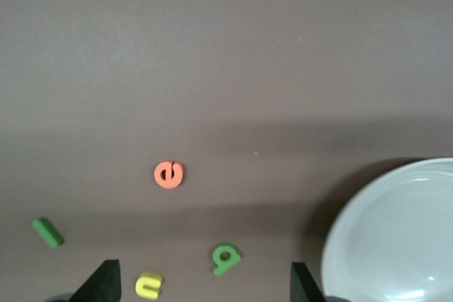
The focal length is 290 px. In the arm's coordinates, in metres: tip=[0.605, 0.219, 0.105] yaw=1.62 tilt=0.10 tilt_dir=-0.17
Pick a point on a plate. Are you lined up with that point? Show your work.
Plate: at (393, 261)
Spot straight below the gripper: (216, 201)
Offset right in the picture ≈ 0.174 m
Offset up in the picture ≈ -0.064 m
Picture right, in the arm's axes = (cos(yaw), sin(yaw)) = (cos(1.62), sin(1.62)) = (-0.049, 0.999)
Picture up, in the arm's axes = (-sin(yaw), cos(yaw)) = (-0.999, -0.049)
Move = offset right * picture right + offset up * picture up = 0.174 * (-0.049, 0.999) + (-0.064) * (-0.999, -0.049) = (0.055, 0.177) m
New position = tip + move = (0.605, 0.219) + (0.055, 0.177) = (0.660, 0.396) m
Length of the move = sqrt(0.055^2 + 0.177^2) = 0.185 m
Lined up (within 0.02 m)? 0.185 >= 0.02, so no
